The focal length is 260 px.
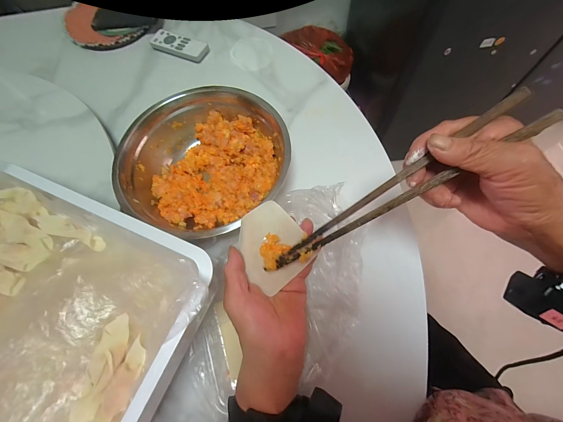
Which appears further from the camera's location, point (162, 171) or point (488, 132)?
point (162, 171)

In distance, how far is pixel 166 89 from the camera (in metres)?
0.493

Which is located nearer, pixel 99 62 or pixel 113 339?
pixel 113 339

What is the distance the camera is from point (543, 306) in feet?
0.731

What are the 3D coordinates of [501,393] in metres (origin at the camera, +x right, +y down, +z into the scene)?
(0.302, 0.251, 0.363)

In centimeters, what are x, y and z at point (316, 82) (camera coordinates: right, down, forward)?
(6.4, -23.3, 48.0)

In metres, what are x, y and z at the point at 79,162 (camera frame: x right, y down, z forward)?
(-0.304, -0.072, 0.398)

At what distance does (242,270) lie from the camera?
0.266 metres

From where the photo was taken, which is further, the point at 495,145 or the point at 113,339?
the point at 113,339

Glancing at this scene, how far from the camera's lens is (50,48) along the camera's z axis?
1.822ft

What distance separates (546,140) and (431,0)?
1162mm

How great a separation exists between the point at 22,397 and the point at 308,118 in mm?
487

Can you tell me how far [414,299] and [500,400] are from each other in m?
0.185

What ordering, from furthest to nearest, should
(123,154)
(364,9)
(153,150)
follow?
1. (364,9)
2. (153,150)
3. (123,154)

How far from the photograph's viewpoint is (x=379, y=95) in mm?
1247

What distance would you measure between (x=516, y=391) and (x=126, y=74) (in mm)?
1691

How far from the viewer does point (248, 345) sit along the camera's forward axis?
0.778 feet

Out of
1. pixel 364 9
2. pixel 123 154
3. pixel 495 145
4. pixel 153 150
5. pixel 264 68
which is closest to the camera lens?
pixel 495 145

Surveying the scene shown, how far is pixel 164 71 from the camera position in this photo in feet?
1.679

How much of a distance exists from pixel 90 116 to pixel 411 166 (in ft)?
1.648

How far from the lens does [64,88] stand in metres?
0.464

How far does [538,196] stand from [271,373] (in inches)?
9.67

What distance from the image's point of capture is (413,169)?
214mm
